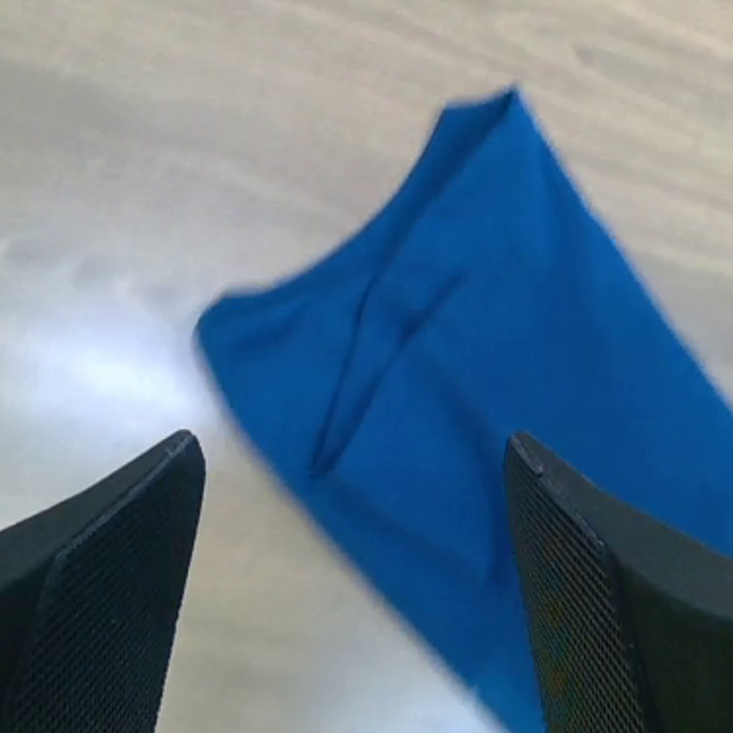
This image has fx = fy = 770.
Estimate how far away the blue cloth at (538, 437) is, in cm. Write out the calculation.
Real size ≈ 17.9 cm
Edges: (358, 566), (677, 338)
Apparent size = sqrt((677 - 358)^2 + (566 - 338)^2) = 392 px
Depth = focal length * real size / apparent size = 770 * 17.9 / 392 = 35.2 cm
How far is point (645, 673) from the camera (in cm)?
7.1
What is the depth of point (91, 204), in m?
0.308
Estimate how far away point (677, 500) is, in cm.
34.9
